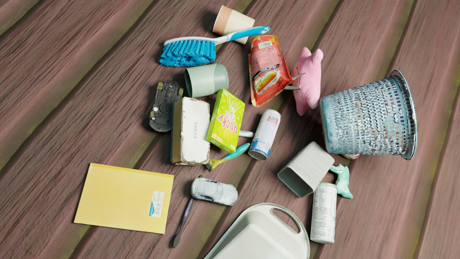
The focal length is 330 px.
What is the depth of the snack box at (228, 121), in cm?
86.5
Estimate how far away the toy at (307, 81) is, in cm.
92.9
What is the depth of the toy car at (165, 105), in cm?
87.7
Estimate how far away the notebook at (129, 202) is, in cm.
79.1
